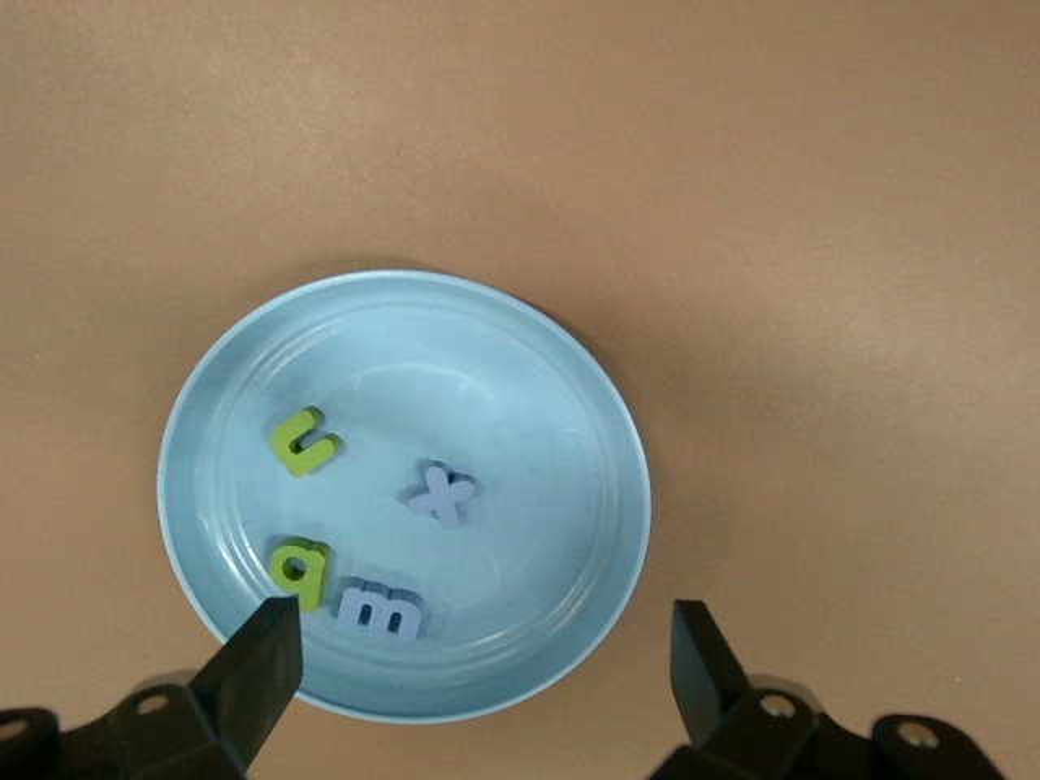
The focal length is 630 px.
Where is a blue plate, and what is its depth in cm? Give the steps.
Location: (428, 369)
Opposite edges: (209, 352), (603, 636)
Span in pixels = sqrt((603 - 209)^2 + (636 - 352)^2) = 486 px
Real span: about 19.8 cm
Depth = focal length * real span / span in pixels = 630 * 19.8 / 486 = 25.7 cm
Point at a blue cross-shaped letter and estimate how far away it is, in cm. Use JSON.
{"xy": [446, 494], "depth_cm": 27.2}
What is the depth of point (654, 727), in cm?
32.0
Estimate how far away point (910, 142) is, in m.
0.253
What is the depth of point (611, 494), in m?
0.271
